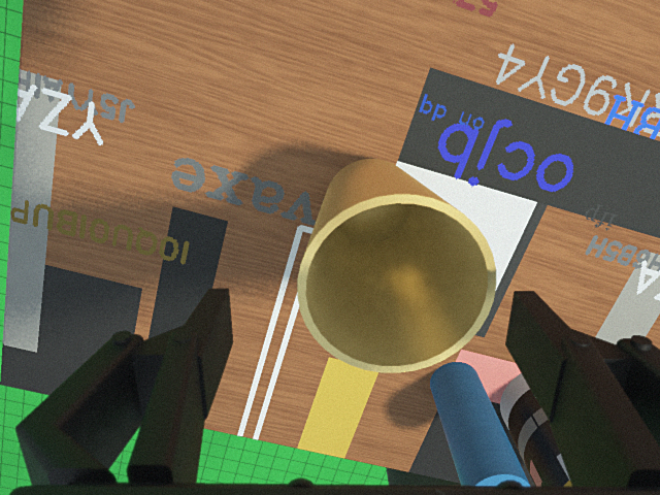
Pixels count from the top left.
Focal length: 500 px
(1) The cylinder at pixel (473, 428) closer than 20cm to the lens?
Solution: no
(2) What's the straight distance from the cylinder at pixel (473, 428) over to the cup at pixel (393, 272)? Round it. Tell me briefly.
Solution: The distance separating the cylinder at pixel (473, 428) and the cup at pixel (393, 272) is roughly 9cm.
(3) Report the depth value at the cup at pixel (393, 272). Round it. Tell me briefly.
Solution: The distance between the lens and the cup at pixel (393, 272) is 24cm.
